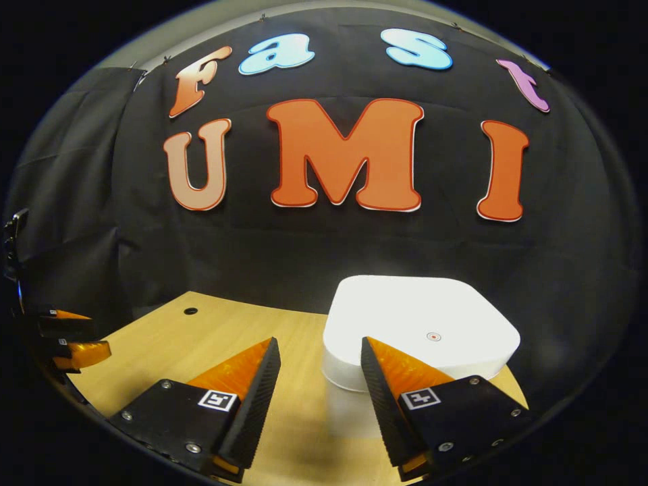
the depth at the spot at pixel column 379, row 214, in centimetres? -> roughly 45.8 centimeters
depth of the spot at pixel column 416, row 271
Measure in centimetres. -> roughly 49.6 centimeters
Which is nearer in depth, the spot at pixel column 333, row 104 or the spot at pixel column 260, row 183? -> the spot at pixel column 333, row 104
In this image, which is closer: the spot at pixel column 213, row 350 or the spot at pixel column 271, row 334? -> the spot at pixel column 213, row 350
